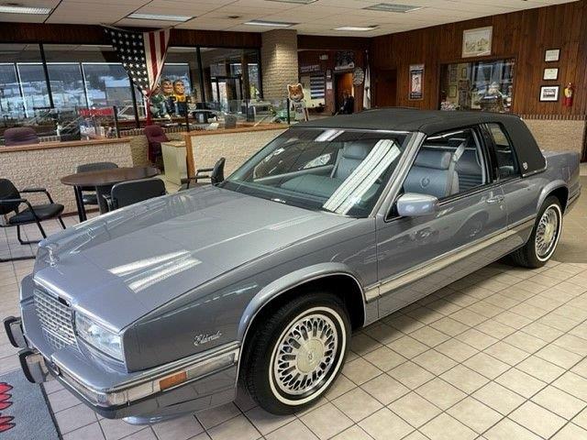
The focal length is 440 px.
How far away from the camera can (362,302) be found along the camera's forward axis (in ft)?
7.25

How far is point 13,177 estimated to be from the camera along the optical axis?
19.2 ft

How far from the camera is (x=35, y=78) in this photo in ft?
30.2

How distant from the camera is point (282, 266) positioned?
1854 mm

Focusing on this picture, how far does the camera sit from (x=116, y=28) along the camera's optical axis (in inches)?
342

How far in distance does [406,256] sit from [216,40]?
9140 mm

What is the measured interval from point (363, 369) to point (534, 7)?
916 centimetres

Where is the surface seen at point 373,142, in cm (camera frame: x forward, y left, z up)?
(254, -47, 45)

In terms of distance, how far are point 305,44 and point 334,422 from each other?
10.8 m

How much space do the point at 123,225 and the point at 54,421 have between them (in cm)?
100

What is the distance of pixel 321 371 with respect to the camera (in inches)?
85.7

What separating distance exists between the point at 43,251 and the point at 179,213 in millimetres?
714

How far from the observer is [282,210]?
7.59 ft

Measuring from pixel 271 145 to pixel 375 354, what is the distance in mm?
1569

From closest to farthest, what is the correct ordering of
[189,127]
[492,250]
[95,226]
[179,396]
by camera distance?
[179,396], [95,226], [492,250], [189,127]

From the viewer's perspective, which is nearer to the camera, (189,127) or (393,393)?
(393,393)

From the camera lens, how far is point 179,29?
941cm

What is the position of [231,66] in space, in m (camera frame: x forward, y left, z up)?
(11.11, 1.58, 3.92)

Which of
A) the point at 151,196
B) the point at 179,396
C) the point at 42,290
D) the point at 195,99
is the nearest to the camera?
the point at 179,396

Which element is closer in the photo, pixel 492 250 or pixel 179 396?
pixel 179 396

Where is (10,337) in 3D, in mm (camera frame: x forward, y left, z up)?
(2189, 1422, -592)

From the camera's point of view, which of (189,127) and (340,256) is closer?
(340,256)

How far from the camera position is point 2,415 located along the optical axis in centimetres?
216
